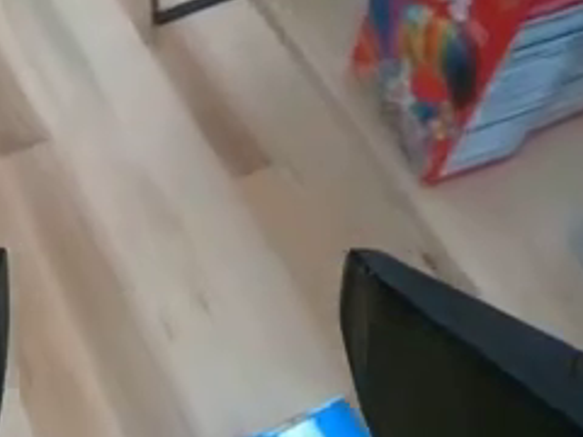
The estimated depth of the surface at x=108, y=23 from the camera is 57 cm.
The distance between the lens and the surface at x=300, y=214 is 52 cm.
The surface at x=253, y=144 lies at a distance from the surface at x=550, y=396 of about 47 cm.
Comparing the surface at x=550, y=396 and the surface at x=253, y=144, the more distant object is the surface at x=253, y=144.
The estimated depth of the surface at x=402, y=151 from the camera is 37 cm.
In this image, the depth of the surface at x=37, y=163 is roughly 51 cm.
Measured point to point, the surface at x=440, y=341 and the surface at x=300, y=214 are 43 cm apart.
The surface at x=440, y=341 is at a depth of 9 cm.
